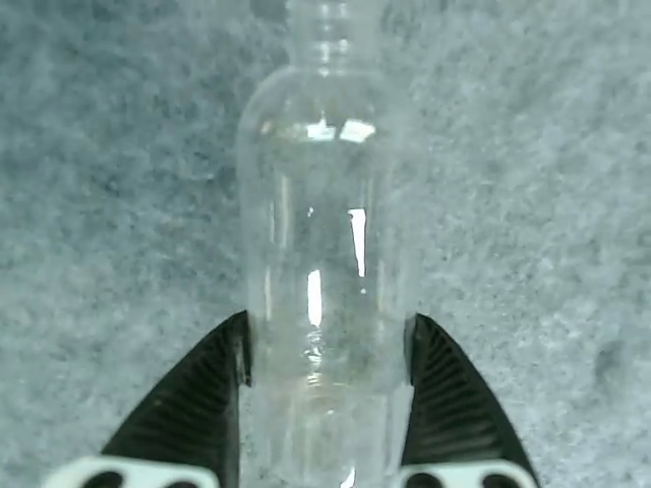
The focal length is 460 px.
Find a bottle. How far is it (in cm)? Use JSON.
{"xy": [321, 170], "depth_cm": 11.5}
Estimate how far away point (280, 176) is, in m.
0.118
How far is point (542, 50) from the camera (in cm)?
11.3
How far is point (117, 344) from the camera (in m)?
0.140
